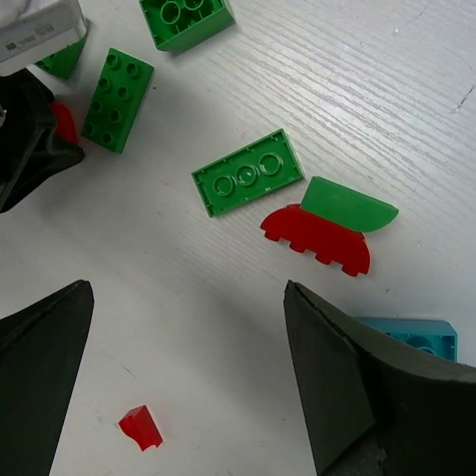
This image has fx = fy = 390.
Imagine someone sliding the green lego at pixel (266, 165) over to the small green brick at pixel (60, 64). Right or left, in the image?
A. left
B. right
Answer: A
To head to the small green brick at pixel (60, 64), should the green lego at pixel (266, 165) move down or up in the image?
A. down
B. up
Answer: B
